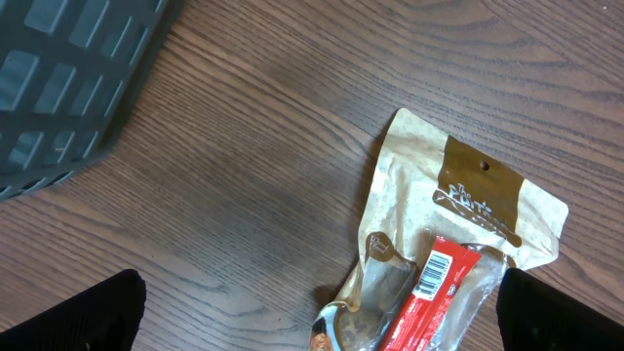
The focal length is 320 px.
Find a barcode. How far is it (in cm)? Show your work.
Position in the image: (439, 262)
Endpoints: (423, 297), (443, 254)
Span in pixels = sqrt((443 - 423)^2 + (297 - 254)^2) = 47 px
Physical span ≈ 3.2 cm
Depth = focal length * physical span / span in pixels = 320 * 3.2 / 47 = 21.8 cm
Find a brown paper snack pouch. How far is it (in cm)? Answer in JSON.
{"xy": [447, 193], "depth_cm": 21.2}
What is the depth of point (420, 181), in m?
0.212
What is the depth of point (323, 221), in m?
0.251
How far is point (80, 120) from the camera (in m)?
0.178
